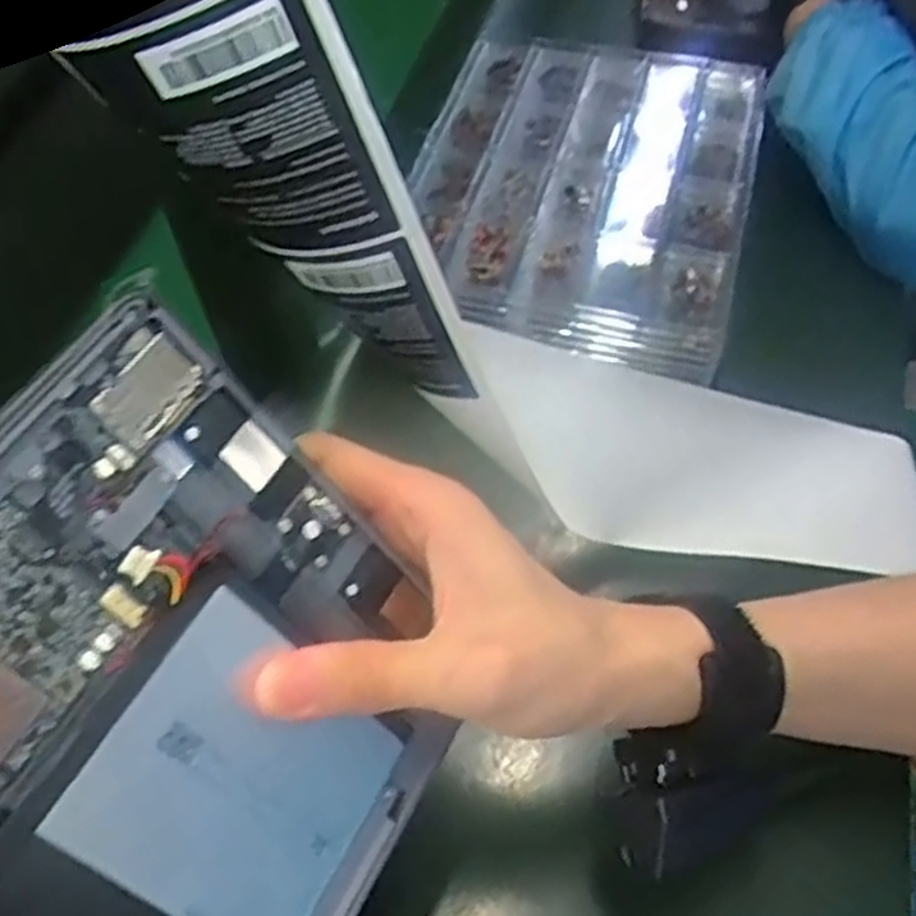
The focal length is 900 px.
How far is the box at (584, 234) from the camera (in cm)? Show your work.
Edges: (407, 177), (742, 236)
Real size ~ 21.2 cm
Size in the image = sqrt((742 - 407)**2 + (236 - 177)**2) = 340 px
Distance = focal length * real size / size in the image = 900 * 21.2 / 340 = 56.1 cm
